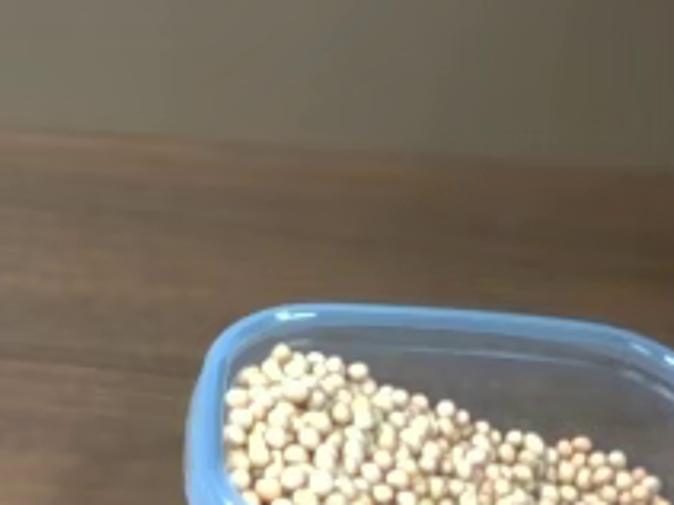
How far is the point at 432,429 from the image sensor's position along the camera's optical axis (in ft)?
1.088

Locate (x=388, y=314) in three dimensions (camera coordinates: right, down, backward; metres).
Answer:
(0.015, 0.020, -0.348)

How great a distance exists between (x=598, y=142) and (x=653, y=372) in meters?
0.330

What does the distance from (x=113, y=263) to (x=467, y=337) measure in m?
0.207

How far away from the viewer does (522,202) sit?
60.6 centimetres

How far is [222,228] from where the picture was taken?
537 millimetres

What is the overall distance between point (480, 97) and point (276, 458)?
1.270 ft

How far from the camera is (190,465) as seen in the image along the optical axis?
0.278 meters

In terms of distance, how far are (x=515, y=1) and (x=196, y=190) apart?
21.2cm

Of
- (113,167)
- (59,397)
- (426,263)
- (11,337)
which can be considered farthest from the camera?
(113,167)

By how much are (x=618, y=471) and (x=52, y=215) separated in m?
0.306

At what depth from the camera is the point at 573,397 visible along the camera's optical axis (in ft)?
1.171

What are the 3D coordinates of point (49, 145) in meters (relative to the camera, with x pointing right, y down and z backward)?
(-0.171, -0.063, -0.597)

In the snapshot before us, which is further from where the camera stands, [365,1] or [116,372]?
[365,1]

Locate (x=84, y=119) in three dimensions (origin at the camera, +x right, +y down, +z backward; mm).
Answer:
(-155, -81, -616)

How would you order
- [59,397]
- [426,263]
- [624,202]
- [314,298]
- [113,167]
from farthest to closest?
[624,202] → [113,167] → [426,263] → [314,298] → [59,397]

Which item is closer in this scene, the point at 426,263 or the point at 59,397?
the point at 59,397

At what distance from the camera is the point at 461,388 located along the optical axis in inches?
13.93

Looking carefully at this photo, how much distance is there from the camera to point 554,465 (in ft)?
1.140

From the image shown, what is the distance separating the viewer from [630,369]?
1.145 feet

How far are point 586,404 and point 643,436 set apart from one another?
0.019 metres

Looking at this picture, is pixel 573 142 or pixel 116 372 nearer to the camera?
pixel 116 372

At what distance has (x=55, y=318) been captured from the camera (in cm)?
44.9
